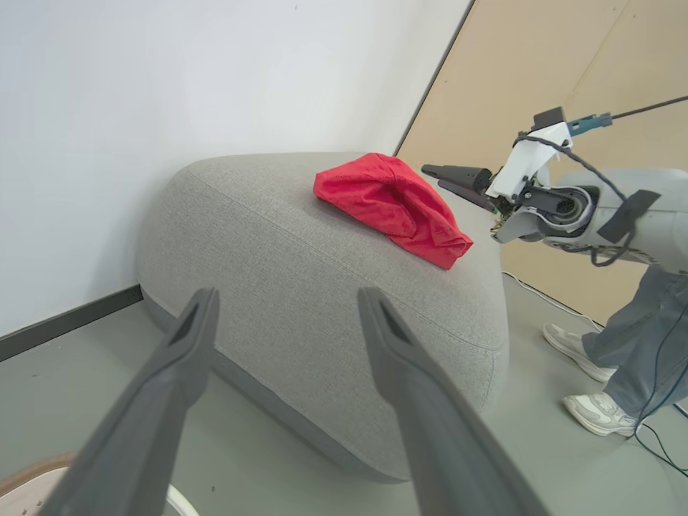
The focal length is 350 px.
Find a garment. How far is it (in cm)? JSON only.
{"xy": [393, 205], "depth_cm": 45.2}
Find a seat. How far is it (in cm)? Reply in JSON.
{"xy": [302, 271], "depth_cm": 43.8}
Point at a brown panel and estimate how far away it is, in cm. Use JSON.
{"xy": [554, 57], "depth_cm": 138.5}
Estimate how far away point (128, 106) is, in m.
0.46
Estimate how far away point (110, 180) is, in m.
0.50
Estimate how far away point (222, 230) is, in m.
0.48
